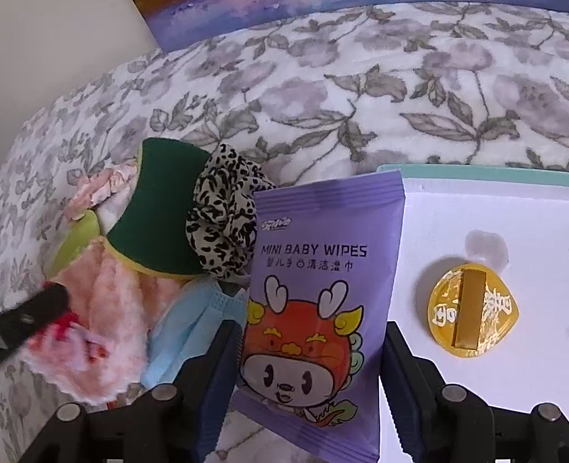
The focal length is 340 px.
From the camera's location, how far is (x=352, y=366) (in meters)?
0.09

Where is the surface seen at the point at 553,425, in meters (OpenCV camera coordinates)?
(0.063, 0.046, 0.050)

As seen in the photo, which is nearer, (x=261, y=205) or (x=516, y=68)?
(x=261, y=205)

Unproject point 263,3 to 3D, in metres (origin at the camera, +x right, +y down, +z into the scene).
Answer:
(-0.029, -0.280, 0.344)

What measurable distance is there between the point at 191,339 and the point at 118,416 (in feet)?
0.42

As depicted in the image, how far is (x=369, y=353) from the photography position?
95 millimetres

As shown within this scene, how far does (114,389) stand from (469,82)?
35.1cm

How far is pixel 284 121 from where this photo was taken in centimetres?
28.1

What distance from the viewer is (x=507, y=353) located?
15.3 cm

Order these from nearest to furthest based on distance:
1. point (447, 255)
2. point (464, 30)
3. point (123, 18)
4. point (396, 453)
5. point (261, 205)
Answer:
point (261, 205)
point (396, 453)
point (447, 255)
point (464, 30)
point (123, 18)

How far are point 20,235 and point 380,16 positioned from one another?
1.847 feet

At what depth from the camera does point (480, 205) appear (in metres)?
0.19

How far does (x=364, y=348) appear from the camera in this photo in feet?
0.31

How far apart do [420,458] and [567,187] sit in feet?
0.65

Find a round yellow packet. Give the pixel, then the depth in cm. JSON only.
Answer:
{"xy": [471, 312], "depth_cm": 15.5}

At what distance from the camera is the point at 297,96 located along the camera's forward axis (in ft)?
0.90

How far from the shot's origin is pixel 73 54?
0.48 meters

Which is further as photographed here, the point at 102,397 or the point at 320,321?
the point at 102,397
